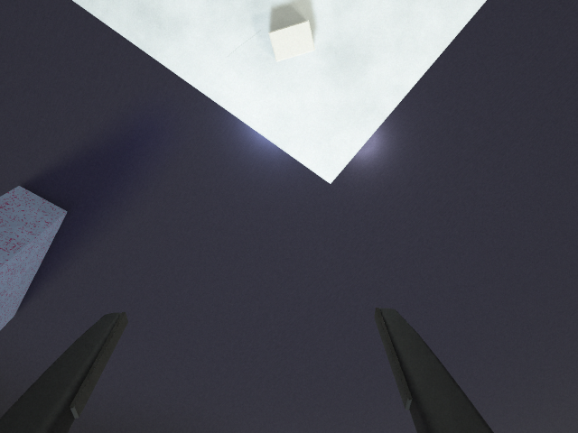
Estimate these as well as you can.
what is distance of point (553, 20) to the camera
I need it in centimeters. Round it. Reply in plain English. Maybe 111 cm.
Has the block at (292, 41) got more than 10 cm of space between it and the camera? Yes
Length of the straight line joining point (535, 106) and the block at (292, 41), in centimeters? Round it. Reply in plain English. ~128 cm
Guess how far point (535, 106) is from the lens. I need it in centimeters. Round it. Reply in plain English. That's 124 cm.
